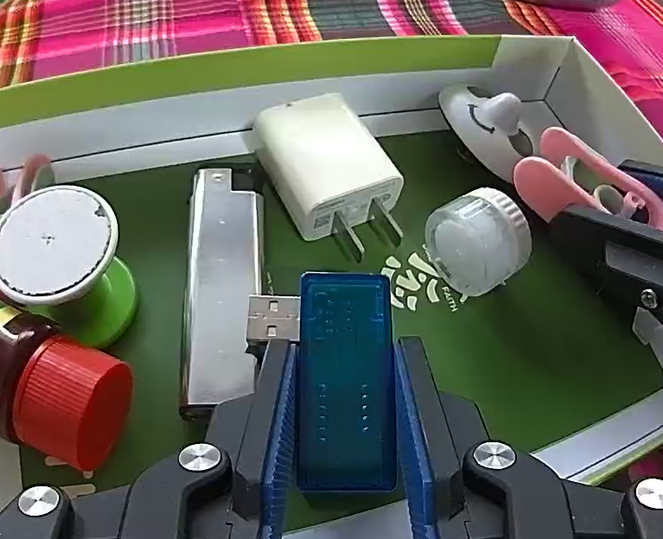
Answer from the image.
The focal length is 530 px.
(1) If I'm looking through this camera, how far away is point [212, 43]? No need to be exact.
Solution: 21 centimetres
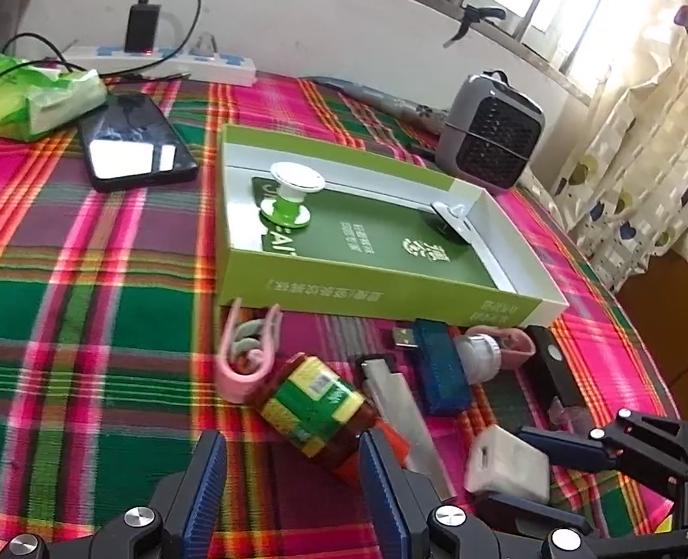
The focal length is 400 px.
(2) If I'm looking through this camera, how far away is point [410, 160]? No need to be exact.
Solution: 42 centimetres
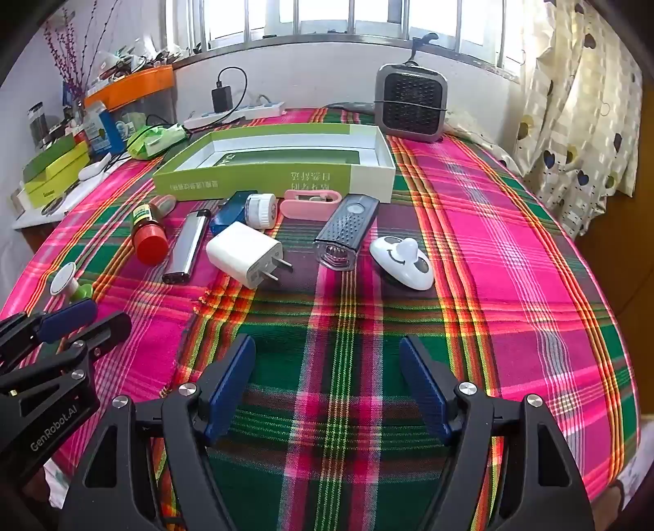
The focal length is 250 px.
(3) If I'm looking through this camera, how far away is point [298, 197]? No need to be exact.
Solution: 20 centimetres
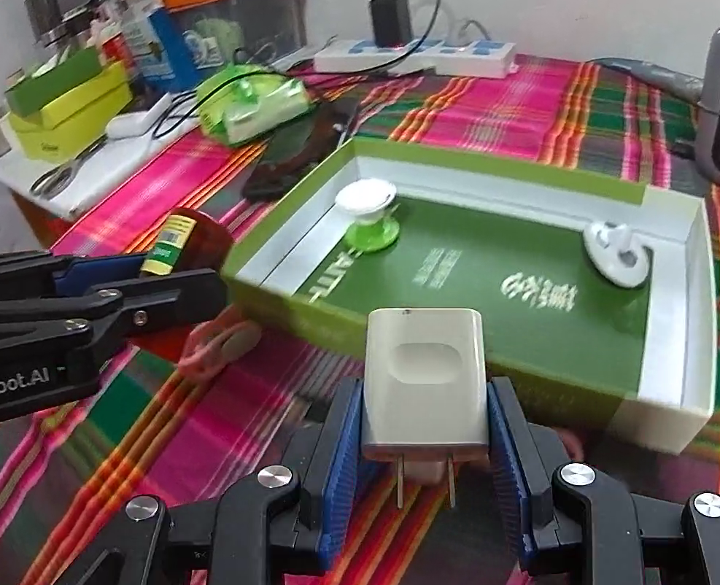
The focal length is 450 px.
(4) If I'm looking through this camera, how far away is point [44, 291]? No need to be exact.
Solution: 15 centimetres
